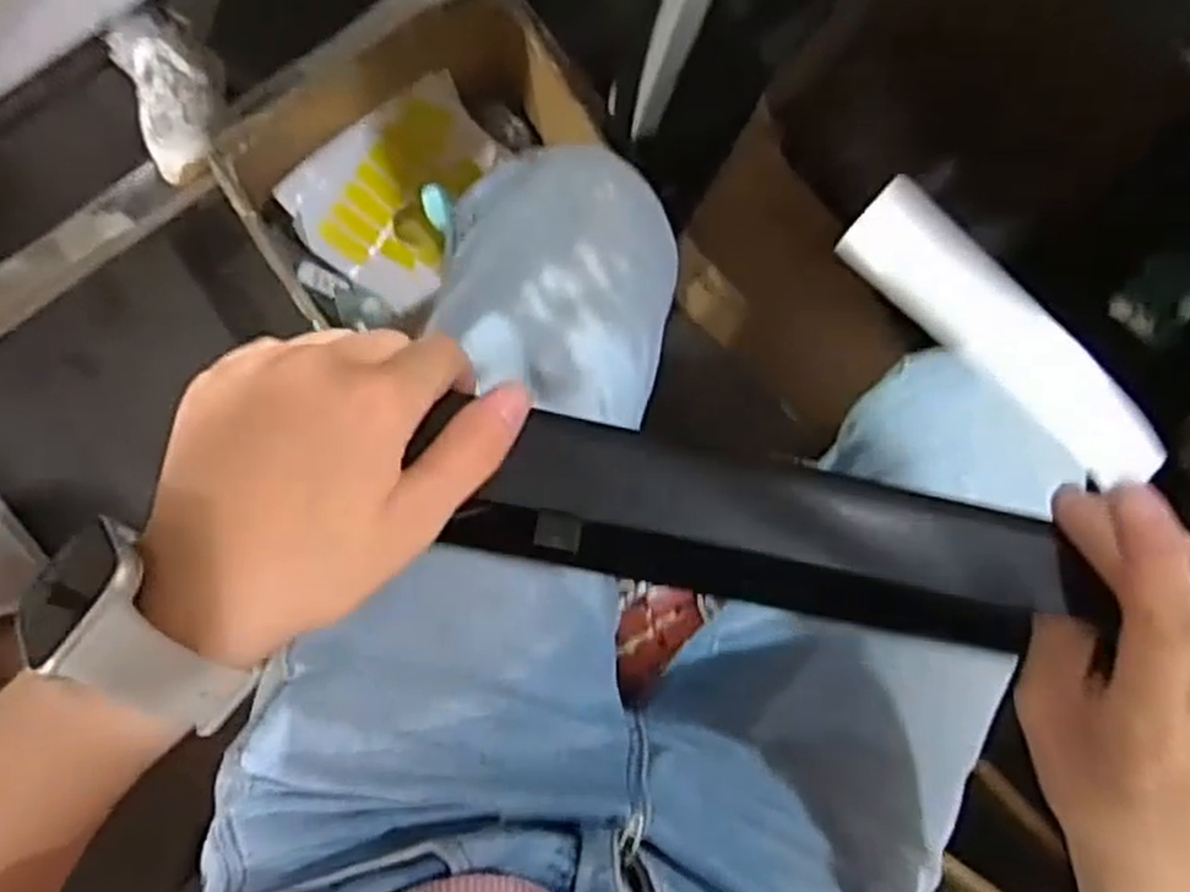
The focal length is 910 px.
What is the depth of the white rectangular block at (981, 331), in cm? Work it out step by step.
Edge pixels: (864, 209), (1159, 471)
Actual size ≈ 11.6 cm
Size in pixels = √((1159 − 864)² + (471 − 209)²) = 395 px
Depth = focal length × actual size / size in pixels = 910 × 11.6 / 395 = 26.7 cm
